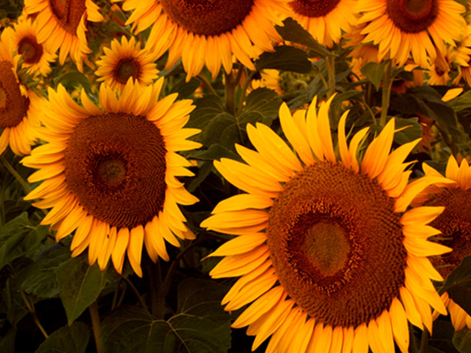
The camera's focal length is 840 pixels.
what depth is the spot at pixel 39,3 at
(in centimetres) Format: JSON Answer: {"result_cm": 108.8}
what depth is the blooming sunflower facing camera located at 325,248 at
(in centimetres) Format: JSON Answer: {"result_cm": 64.6}
what depth is the brown flower center located at 338,244 at
(in centimetres) Format: JSON Answer: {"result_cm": 64.5}
what depth is the spot at pixel 155,36 at
(in centimetres) Format: JSON Answer: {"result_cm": 96.5}
what depth is the spot at pixel 54,194 at
(in centimetres) Format: JSON Answer: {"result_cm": 83.8}
what depth is the spot at pixel 329,324 at
(in centimetres) Format: JSON Answer: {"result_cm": 67.1}
